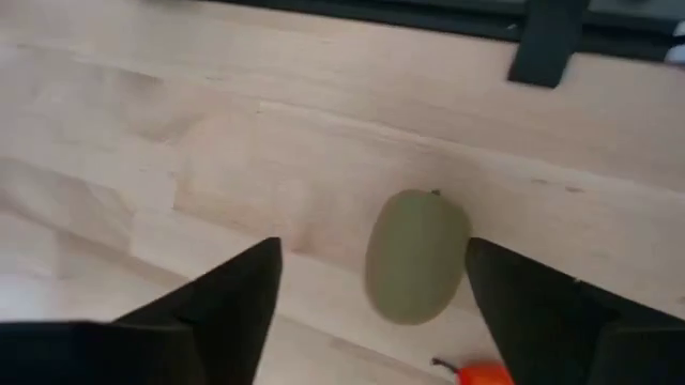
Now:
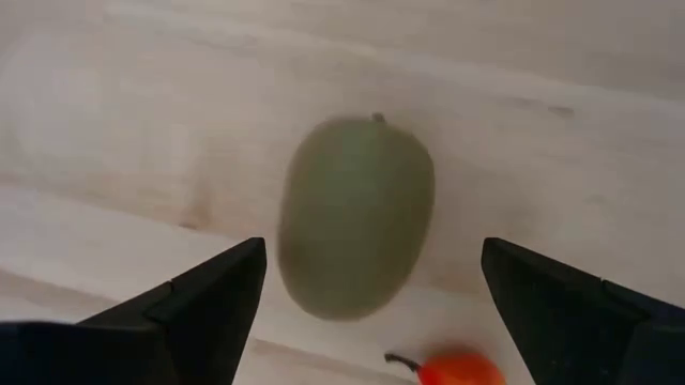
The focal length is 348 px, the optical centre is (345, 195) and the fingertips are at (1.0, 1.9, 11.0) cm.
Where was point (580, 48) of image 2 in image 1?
[586, 146]
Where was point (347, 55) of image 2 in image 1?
[421, 143]
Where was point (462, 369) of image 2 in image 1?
[491, 373]
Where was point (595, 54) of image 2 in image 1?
[597, 150]
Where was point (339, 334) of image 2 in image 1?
[399, 337]
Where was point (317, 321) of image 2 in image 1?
[383, 326]
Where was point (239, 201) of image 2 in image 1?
[336, 237]
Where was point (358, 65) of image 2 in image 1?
[427, 152]
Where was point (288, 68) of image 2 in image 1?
[379, 149]
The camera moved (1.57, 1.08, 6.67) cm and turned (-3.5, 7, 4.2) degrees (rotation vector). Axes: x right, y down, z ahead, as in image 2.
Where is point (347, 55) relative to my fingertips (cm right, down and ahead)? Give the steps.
In image 1: (421, 143)
Lens distortion: small
With the camera's turn undone = (421, 143) rotated by (3.5, -7, -4.2) degrees = (373, 118)
Parallax in y = 118 - 55 = 63 px
Pixels from centre = 118 - 195 = -77 px
Depth = (focal length * move down - pixels from centre * move ahead) / parallax = (348 * 1.08 - (-77) * 6.67) / 63 = (375.84 - (-513.59)) / 63 = 889.43 / 63 = 14.1 cm
Right of the camera = (x - centre x) * depth / focal length = (347 - 345) * 14.1 / 348 = 0.1 cm
Down from the camera = (y - centre y) * depth / focal length = (55 - 195) * 14.1 / 348 = -5.7 cm
Offset = (right, down, depth) - fingertips = (0.1, -5.7, 14.1) - (1.0, 1.9, 11.0) = (-0.9, -7.6, 3.1) cm
Between the fingers? no
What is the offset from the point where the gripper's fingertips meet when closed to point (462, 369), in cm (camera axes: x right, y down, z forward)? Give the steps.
In image 1: (491, 373)
Lens distortion: small
With the camera's turn undone = (491, 373) rotated by (3.5, -7, -4.2) degrees = (451, 331)
Parallax in y = 331 - 369 = -38 px
Pixels from centre = 331 - 195 = 136 px
Depth = (focal length * move down - pixels from centre * move ahead) / parallax = (348 * 1.08 - 136 * 6.67) / (-38) = (375.84 - 907.12) / (-38) = -531.28 / (-38) = 14.0 cm
Right of the camera = (x - centre x) * depth / focal length = (462 - 345) * 14.0 / 348 = 4.7 cm
Down from the camera = (y - centre y) * depth / focal length = (369 - 195) * 14.0 / 348 = 7.0 cm
Offset = (right, down, depth) - fingertips = (4.7, 7.0, 14.0) - (1.0, 1.9, 11.0) = (3.7, 5.1, 3.0) cm
Between the fingers? no
